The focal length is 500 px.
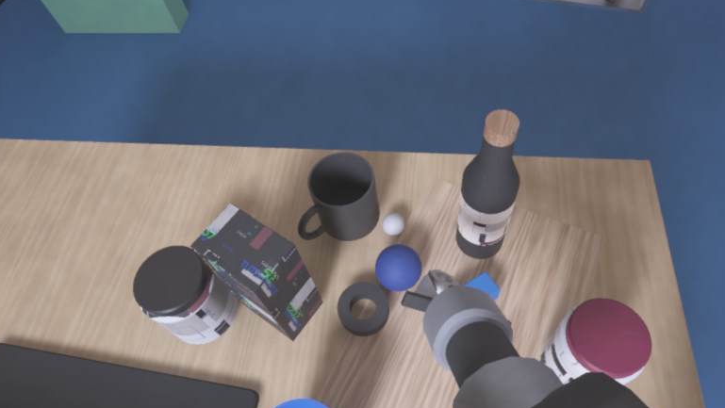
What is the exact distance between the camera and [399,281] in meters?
0.581

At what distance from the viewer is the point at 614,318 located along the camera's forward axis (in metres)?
0.457

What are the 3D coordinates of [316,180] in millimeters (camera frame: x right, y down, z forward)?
(-59, -30, 641)

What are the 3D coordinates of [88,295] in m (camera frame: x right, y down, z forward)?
(-0.361, 0.120, 0.665)

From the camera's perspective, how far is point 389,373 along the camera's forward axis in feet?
1.878

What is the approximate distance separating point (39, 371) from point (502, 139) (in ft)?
1.948

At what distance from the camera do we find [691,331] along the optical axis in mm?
1294

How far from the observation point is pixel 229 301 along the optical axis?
602 mm

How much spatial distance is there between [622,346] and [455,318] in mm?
189

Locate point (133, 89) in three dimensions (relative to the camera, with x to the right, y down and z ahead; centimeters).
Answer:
(-90.8, -45.2, 198.1)

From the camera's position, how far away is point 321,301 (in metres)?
0.620

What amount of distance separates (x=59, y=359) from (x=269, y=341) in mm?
253

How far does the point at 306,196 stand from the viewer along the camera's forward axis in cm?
70.9

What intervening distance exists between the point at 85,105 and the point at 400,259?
184.4 centimetres

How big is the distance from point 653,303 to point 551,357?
0.170 metres

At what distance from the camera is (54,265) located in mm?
695

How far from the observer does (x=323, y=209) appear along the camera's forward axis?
60.6 cm
